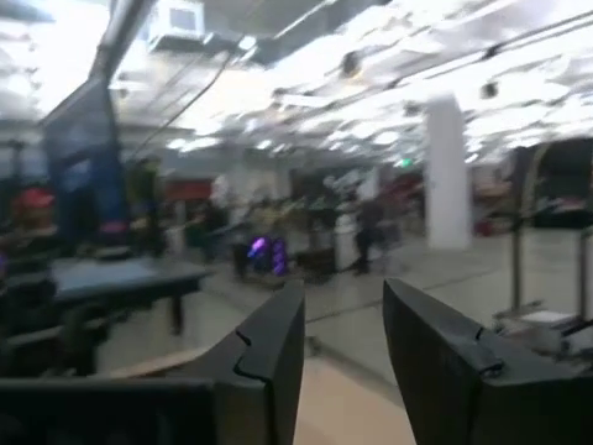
Query: depth from camera for point (335,204)
Result: roughly 5.00 m
Query: depth from camera for point (178,32)
Result: roughly 3.94 m
Query: depth from camera for point (479,312)
Result: roughly 3.10 m
Query: depth from camera for point (213,47)
Result: roughly 4.57 m
